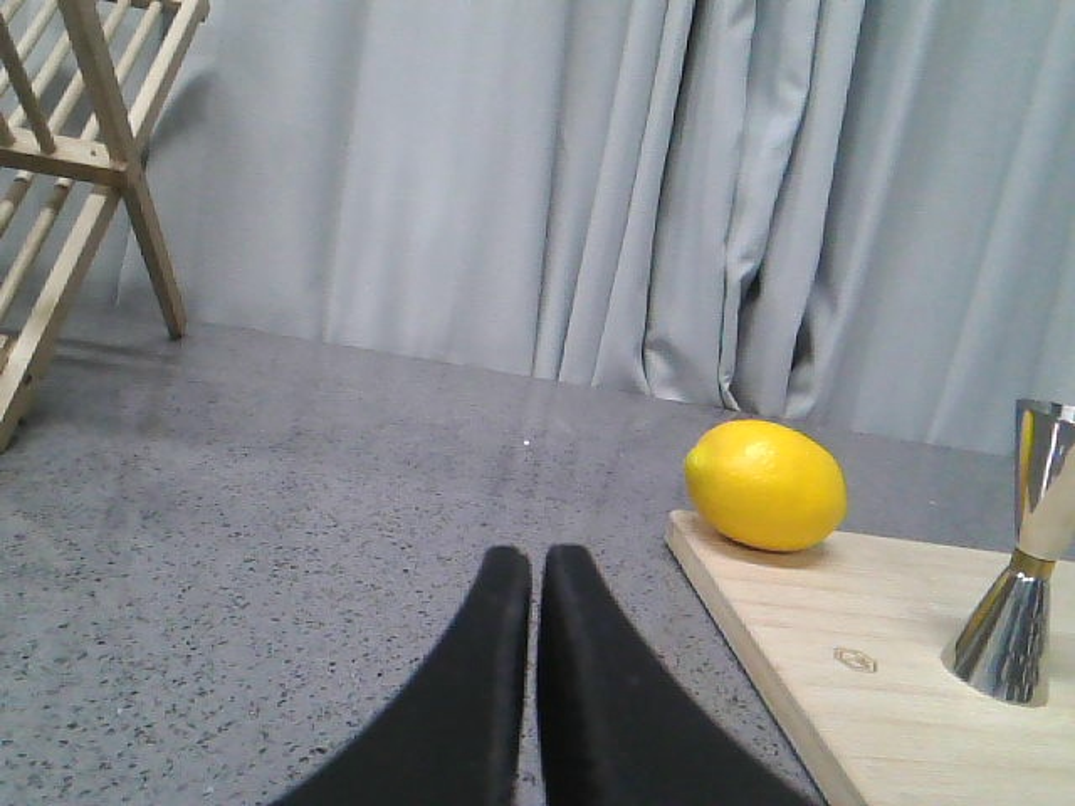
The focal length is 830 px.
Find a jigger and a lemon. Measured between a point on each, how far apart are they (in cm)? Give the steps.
Jigger: pixel (1020, 580), depth: about 33.6 cm
Lemon: pixel (766, 486), depth: about 39.7 cm
Gap in the image plane: about 8.9 cm
Depth gap = 39.7 - 33.6 = 6.1 cm
Total distance = sqrt(gap in the image plane^2 + depth gap^2) = sqrt(8.9^2 + 6.1^2) = 10.8 cm
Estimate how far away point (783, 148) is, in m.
0.73
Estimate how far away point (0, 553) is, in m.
0.33
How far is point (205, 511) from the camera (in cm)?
39.6
